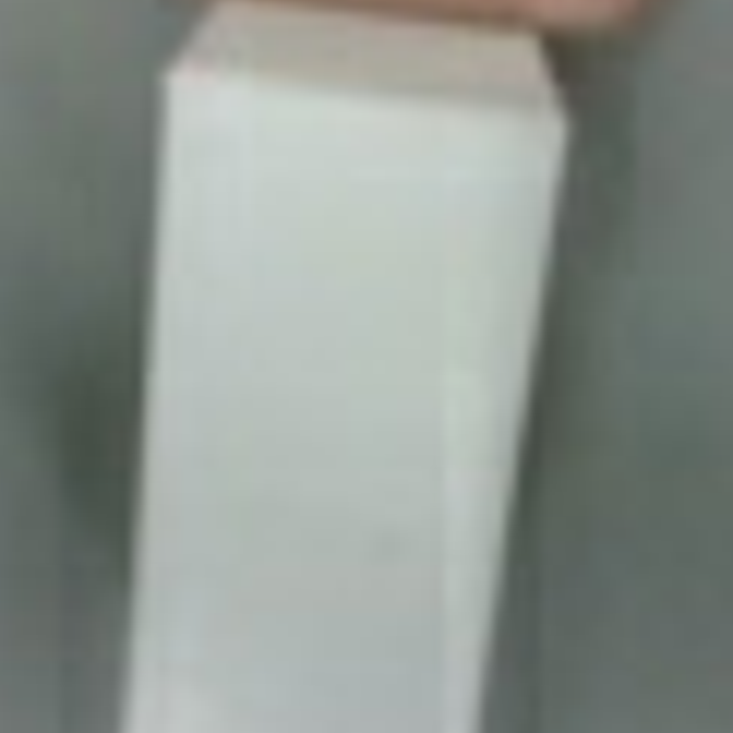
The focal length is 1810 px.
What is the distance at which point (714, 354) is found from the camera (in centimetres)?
13.6

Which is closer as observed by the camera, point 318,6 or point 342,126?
point 342,126

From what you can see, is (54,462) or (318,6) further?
(54,462)

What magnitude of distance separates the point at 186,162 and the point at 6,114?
47 millimetres

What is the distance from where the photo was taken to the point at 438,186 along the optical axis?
0.295 ft

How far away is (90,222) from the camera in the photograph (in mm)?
134

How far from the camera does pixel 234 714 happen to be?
0.10 m

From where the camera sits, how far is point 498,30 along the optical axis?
0.11 m

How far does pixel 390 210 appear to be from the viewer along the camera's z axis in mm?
90

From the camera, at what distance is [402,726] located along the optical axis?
10.0 centimetres

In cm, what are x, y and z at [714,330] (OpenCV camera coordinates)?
(2.6, -0.3, 13.5)

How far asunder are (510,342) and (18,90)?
0.05m

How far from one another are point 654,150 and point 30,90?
0.04 m

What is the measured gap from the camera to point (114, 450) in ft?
0.46

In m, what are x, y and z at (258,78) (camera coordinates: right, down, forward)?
(-0.005, -0.014, 0.089)

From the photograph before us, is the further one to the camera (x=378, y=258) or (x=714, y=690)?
(x=714, y=690)

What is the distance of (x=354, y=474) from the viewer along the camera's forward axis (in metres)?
0.10

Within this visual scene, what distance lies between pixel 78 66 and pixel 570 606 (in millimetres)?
55

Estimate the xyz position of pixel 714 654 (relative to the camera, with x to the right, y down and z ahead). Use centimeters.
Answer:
(2.8, 2.3, 14.3)

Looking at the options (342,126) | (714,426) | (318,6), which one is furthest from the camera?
(714,426)

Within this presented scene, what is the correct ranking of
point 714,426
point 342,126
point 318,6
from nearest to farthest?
1. point 342,126
2. point 318,6
3. point 714,426
